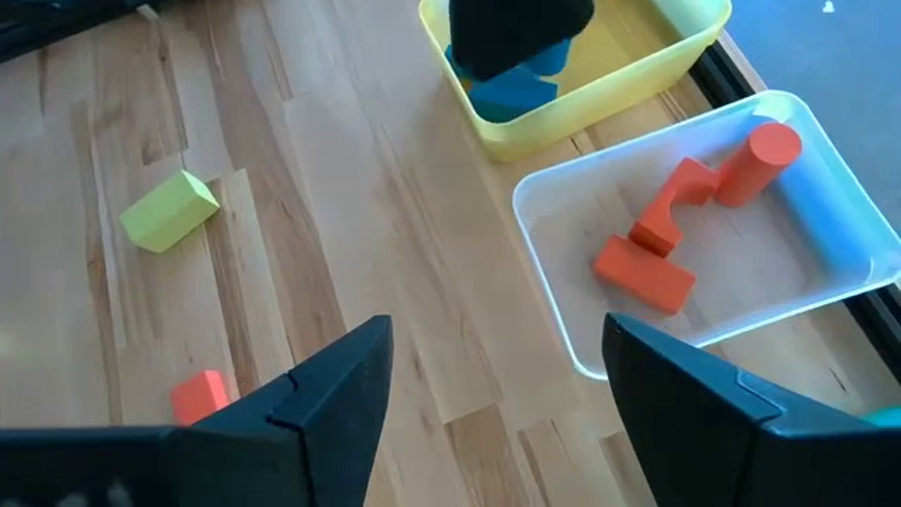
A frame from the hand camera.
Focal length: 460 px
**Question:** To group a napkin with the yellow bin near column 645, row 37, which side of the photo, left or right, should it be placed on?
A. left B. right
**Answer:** B

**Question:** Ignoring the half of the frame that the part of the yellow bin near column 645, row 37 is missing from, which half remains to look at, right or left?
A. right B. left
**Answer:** A

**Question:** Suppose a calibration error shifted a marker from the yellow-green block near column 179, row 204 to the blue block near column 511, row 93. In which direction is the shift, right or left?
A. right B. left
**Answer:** A

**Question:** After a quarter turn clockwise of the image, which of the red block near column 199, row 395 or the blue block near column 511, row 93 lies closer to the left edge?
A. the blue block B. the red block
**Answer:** B

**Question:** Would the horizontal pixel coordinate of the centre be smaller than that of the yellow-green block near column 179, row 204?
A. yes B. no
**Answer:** B

